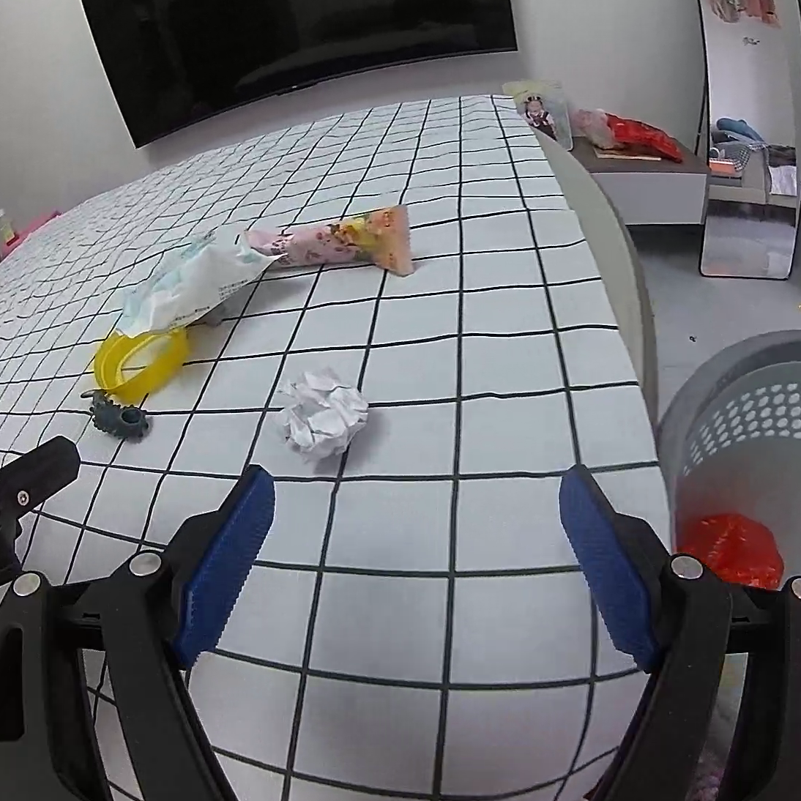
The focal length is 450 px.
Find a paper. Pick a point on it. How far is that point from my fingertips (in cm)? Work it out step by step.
Where the fingertips would meet: at (421, 490), depth ≈ 12.9 cm
Paper: at (323, 414), depth ≈ 17.0 cm
Forward = object depth - fingertip depth = 17.0 - 12.9 = 4.1 cm
Right of the fingertips ≈ -3.7 cm
Down from the fingertips ≈ -1.8 cm
Straight-line distance = sqrt(forward^2 + right^2 + down^2) = sqrt(4.1^2 + (-3.7)^2 + (-1.8)^2) = 5.8 cm
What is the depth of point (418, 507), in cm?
16.1
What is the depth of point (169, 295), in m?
0.219
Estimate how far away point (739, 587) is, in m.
0.066
